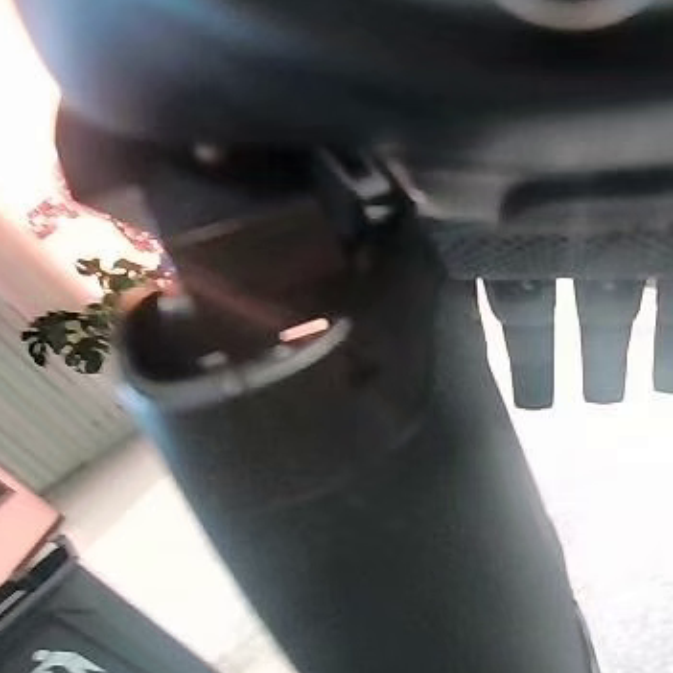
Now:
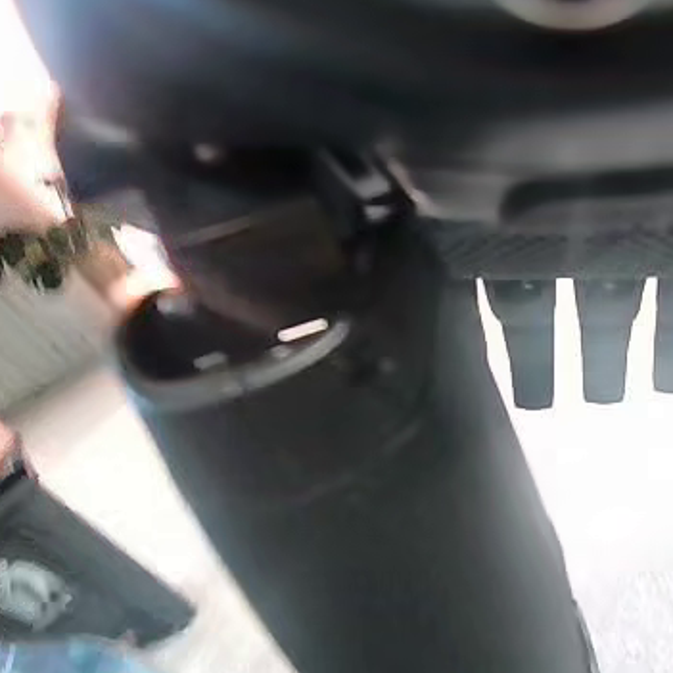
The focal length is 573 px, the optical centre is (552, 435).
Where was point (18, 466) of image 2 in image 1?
[59, 546]
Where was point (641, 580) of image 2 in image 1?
out of view
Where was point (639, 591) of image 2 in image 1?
out of view
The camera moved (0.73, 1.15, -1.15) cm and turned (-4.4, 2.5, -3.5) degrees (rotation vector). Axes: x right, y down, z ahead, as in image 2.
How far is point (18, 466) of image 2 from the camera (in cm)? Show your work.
Same point in image 1: (59, 546)
Lens distortion: small
Without the rotation = (59, 546) rotated by (4.4, -2.5, 3.5) degrees = (14, 473)
Disparity in y = 473 - 466 = 7 px, too small to triangulate
Depth ≈ 72.5 cm
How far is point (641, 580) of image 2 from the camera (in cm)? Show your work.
Same point in image 1: out of view, so can't triangulate
Depth ≈ 58.0 cm
